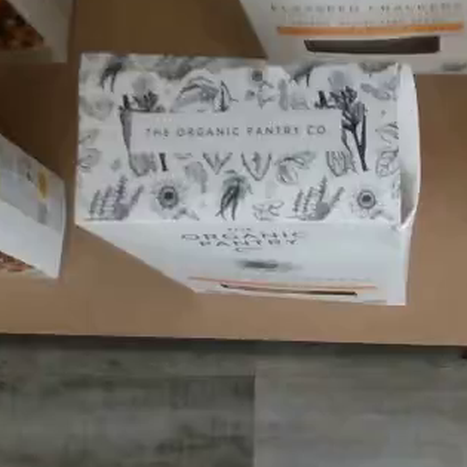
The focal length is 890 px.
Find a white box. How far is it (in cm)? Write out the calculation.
Position in the image: (248, 177)
Endpoints: (79, 172), (417, 185)
Size in the image = sqrt((417 - 79)**2 + (185 - 172)**2) = 338 px
True size ~ 12.2 cm
Distance = focal length * true size / size in the image = 890 * 12.2 / 338 = 32.1 cm
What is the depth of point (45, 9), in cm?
49.2
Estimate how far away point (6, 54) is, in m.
0.514
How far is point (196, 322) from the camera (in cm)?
50.1
